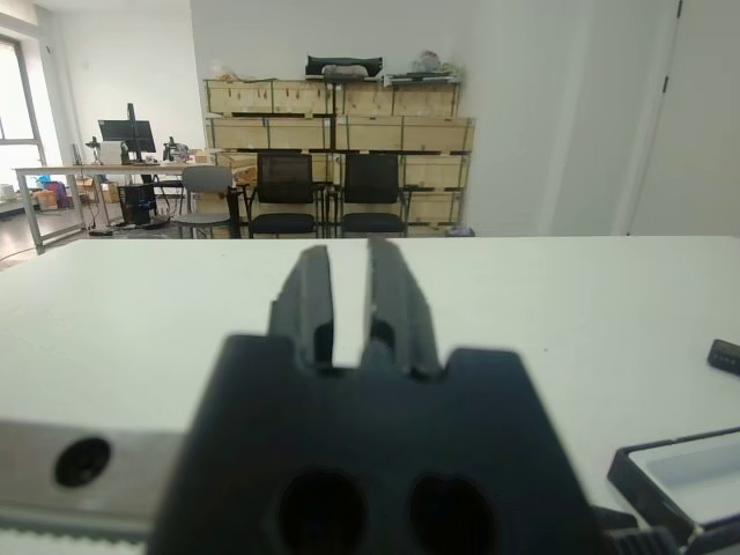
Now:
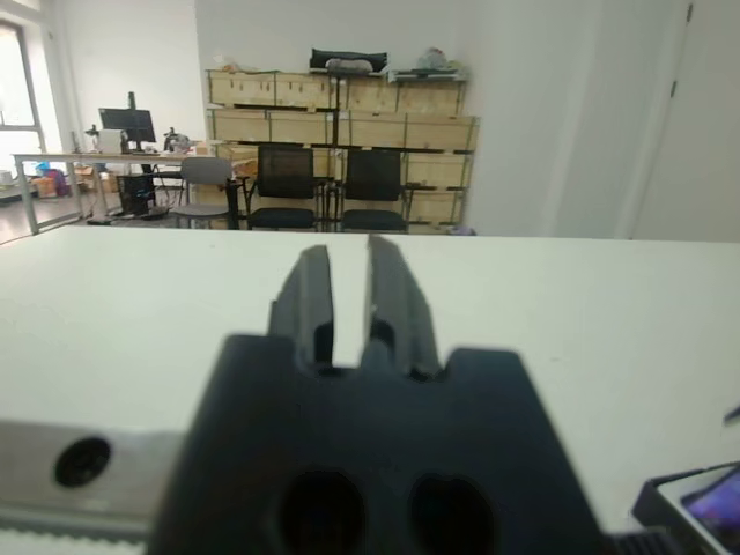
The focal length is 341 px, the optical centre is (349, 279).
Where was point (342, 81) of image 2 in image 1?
[338, 87]
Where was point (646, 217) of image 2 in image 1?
[643, 212]
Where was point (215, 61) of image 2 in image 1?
[213, 71]
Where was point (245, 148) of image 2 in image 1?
[244, 155]
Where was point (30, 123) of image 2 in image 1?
[30, 136]
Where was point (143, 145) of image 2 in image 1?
[144, 155]
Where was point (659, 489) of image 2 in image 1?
[630, 456]
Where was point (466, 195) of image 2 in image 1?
[464, 196]
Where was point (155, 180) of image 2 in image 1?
[155, 190]
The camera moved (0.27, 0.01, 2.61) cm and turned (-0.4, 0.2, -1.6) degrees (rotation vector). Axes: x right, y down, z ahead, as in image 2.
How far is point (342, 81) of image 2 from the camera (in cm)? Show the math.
In image 1: (338, 87)
Lens distortion: small
With the camera's turn undone = (338, 87) rotated by (0.4, -0.2, 1.6) degrees = (342, 84)
Shift in y = 84 − 81 = 3 px, too small to triangulate
Depth ≈ 276.2 cm
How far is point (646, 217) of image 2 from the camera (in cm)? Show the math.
In image 1: (643, 212)
Lens distortion: small
With the camera's turn undone = (643, 212) rotated by (0.4, -0.2, 1.6) degrees = (643, 218)
Shift in x = 643 − 646 = -3 px, too small to triangulate
Depth ≈ 222.8 cm
